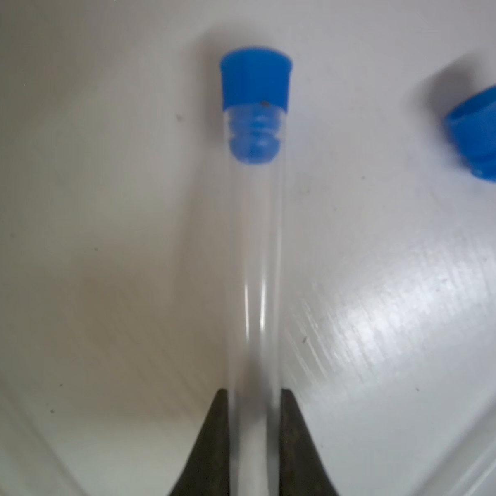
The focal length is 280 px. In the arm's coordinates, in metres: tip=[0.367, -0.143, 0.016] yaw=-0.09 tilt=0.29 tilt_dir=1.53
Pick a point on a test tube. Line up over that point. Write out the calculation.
Test tube: at (254, 69)
Spot straight below the gripper: (255, 404)
Error right in the image ≈ 0.000 m
Error up in the image ≈ 0.094 m
Image right, in the arm's axes = (cos(yaw), sin(yaw)) = (cos(-0.09), sin(-0.09)) = (0.996, -0.090)
Image up, in the arm's axes = (-sin(yaw), cos(yaw)) = (0.090, 0.996)
Move = error right × image right + error up × image up = 0.000 × (0.996, -0.090) + 0.094 × (0.090, 0.996) = (0.008, 0.094) m
Goal = tip + move = (0.367, -0.143) + (0.008, 0.094) = (0.375, -0.049) m
Length of the move = √(0.008² + 0.094²) = 0.094 m
Lined up to begin with (within 0.02 m)? 0.094 ≥ 0.02, so no
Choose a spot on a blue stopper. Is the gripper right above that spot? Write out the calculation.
Blue stopper: at (488, 125)
Spot straight below the gripper: (255, 404)
Error right in the image ≈ 0.055 m
Error up in the image ≈ 0.081 m
Image right, in the arm's axes = (cos(yaw), sin(yaw)) = (cos(-0.09), sin(-0.09)) = (0.996, -0.090)
Image up, in the arm's axes = (-sin(yaw), cos(yaw)) = (0.090, 0.996)
Move = error right × image right + error up × image up = 0.055 × (0.996, -0.090) + 0.081 × (0.090, 0.996) = (0.062, 0.076) m
Goal = tip + move = (0.367, -0.143) + (0.062, 0.076) = (0.429, -0.067) m
Length of the move = √(0.062² + 0.076²) = 0.098 m
Lined up (within 0.02 m)? 0.098 ≥ 0.02, so no
